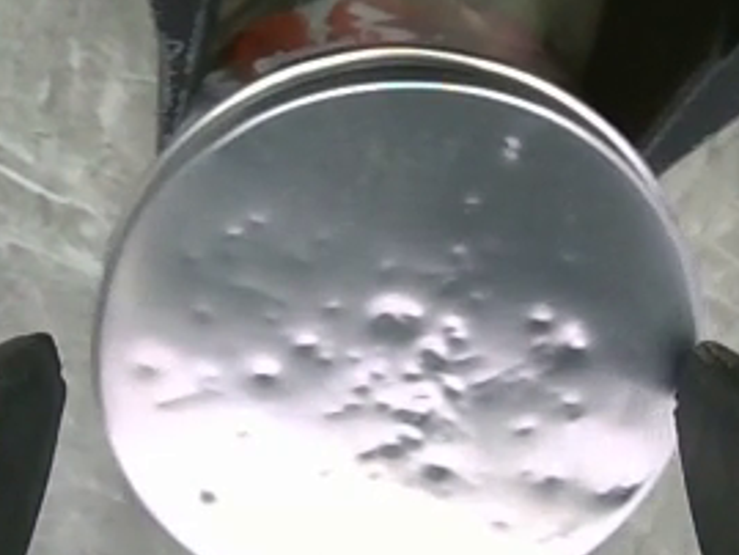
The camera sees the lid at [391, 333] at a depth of 0.144 meters.
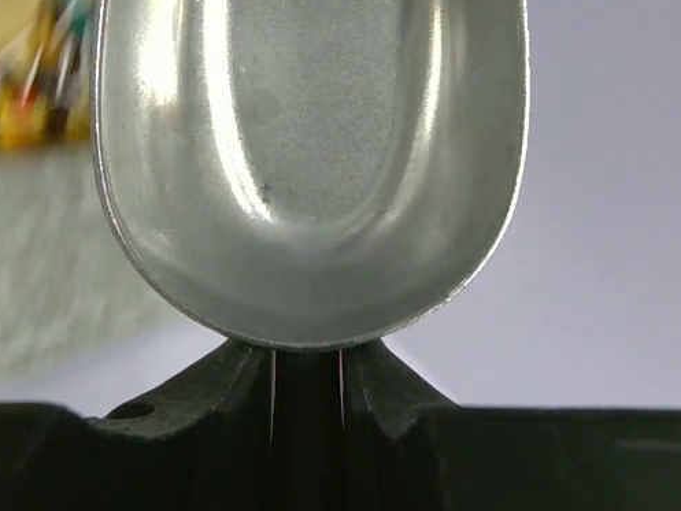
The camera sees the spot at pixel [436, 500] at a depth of 0.031 meters.
